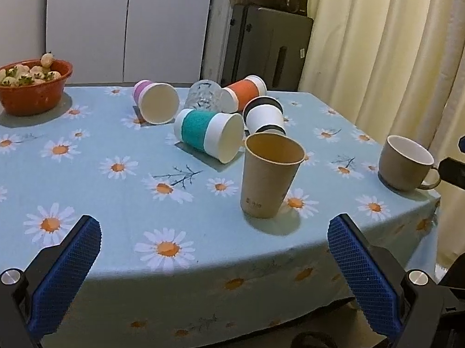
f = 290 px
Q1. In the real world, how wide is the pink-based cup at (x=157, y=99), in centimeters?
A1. 8.1 cm

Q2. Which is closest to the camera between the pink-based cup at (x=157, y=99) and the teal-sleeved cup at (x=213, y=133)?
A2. The teal-sleeved cup

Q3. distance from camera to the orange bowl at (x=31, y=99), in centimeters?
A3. 43.2 cm

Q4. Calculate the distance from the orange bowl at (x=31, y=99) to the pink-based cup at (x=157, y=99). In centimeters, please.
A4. 23.7 cm

